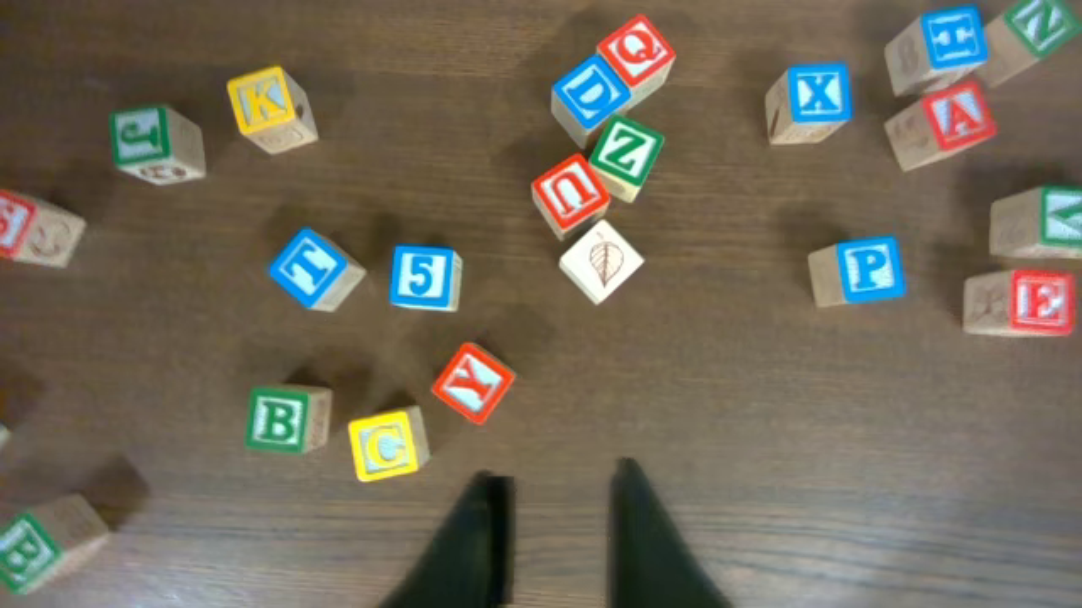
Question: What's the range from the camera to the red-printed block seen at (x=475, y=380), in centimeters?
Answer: 27.1

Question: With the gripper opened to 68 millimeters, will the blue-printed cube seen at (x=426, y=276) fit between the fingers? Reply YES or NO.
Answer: YES.

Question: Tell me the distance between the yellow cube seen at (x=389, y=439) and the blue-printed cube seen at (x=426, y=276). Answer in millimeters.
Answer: 83

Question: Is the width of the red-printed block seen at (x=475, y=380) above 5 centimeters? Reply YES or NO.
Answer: NO.

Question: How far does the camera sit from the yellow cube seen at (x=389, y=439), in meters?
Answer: 0.271

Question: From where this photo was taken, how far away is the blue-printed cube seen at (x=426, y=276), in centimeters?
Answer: 27.6

